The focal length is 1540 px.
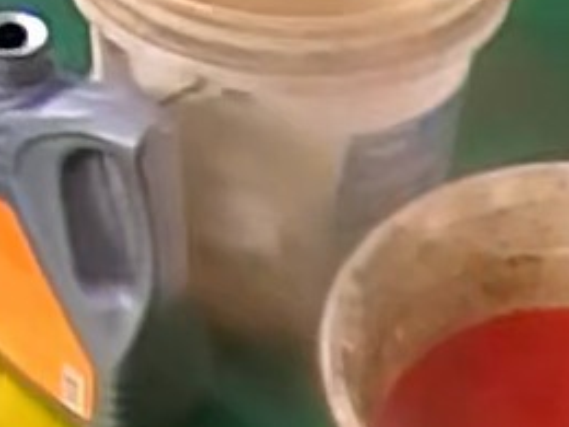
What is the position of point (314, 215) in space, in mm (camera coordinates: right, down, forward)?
(18, 1, 944)

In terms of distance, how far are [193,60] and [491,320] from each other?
0.873ft

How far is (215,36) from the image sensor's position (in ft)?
2.85

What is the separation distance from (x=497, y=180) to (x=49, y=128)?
0.29 m

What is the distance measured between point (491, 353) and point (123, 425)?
242mm

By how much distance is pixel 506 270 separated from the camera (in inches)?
38.41

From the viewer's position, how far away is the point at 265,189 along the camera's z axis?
92.4 centimetres

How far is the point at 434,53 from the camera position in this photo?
0.88m

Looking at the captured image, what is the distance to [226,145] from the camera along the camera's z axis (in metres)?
0.90

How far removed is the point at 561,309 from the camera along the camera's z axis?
0.99 meters

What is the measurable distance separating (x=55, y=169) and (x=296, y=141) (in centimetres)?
14.4

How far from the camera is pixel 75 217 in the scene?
2.866ft

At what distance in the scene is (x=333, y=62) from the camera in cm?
86.3

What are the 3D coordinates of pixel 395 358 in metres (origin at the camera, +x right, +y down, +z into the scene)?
(0.066, 0.087, 0.929)

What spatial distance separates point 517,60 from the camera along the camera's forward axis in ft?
5.34

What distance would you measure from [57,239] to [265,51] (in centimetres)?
15.7

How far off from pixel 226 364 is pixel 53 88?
0.20 metres

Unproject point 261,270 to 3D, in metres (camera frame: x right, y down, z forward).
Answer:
(-0.015, 0.036, 0.978)
